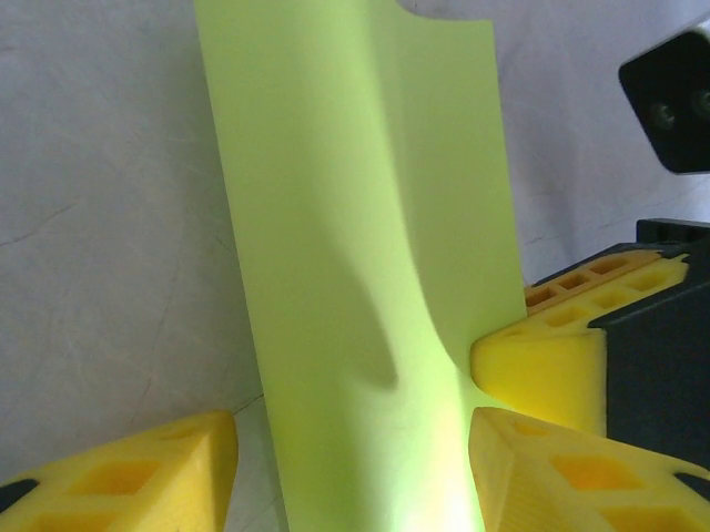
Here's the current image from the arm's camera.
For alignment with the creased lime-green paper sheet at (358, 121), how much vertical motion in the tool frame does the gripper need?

In the wrist view, the vertical jog that puts the tool tip in line with the creased lime-green paper sheet at (358, 121) is 5.9 centimetres up.

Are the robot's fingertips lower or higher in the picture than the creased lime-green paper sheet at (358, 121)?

The robot's fingertips are lower in the picture.

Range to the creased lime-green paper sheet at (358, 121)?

The creased lime-green paper sheet at (358, 121) lies at roughly 9.8 centimetres from the camera.

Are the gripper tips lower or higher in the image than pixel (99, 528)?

The gripper tips are higher in the image.

